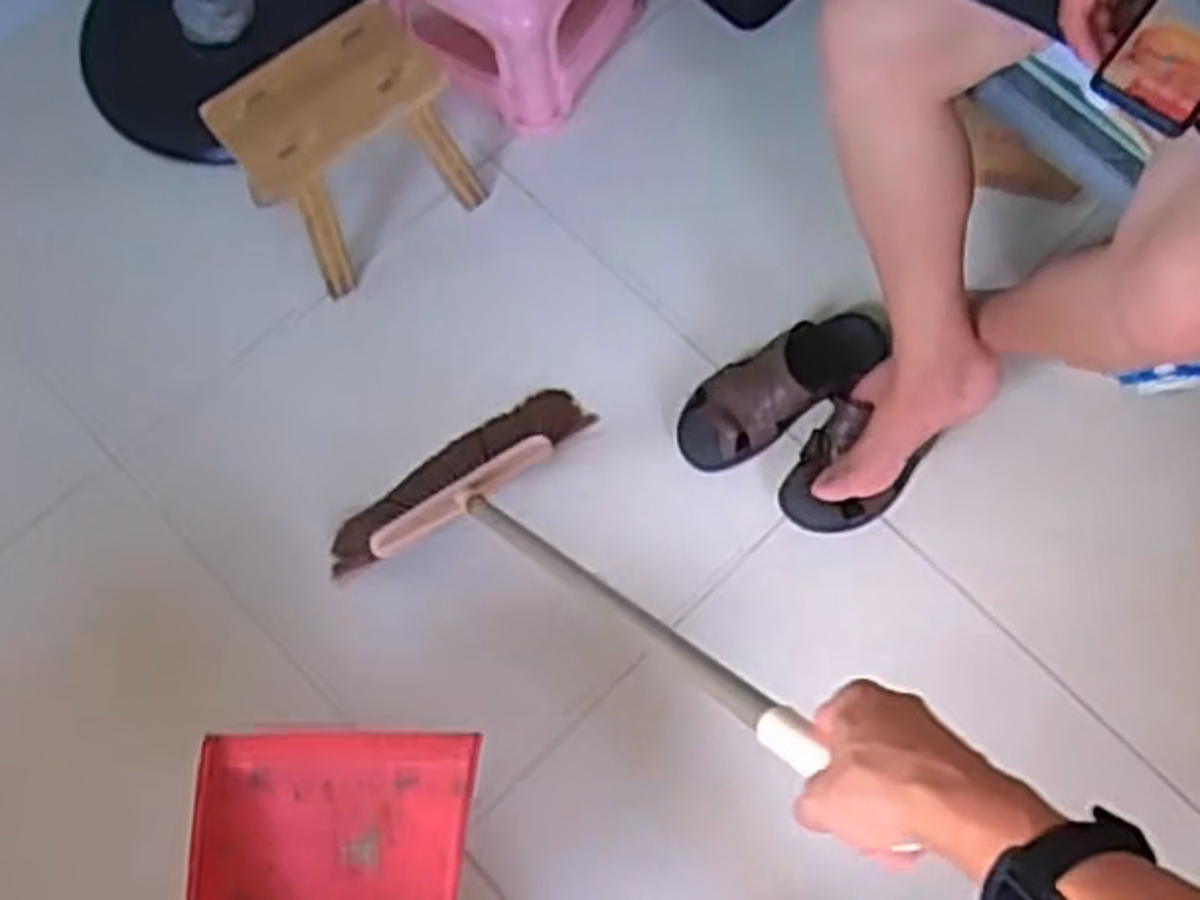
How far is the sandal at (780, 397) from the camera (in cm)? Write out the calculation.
Opposite edges: (679, 450), (879, 317)
True size ≈ 28.0 cm
Size in the image = sqrt((879 - 679)^2 + (450 - 317)^2) = 240 px
Focal length ≈ 1190 px
Distance from the camera = focal length * true size / size in the image = 1190 * 28.0 / 240 = 138.8 cm
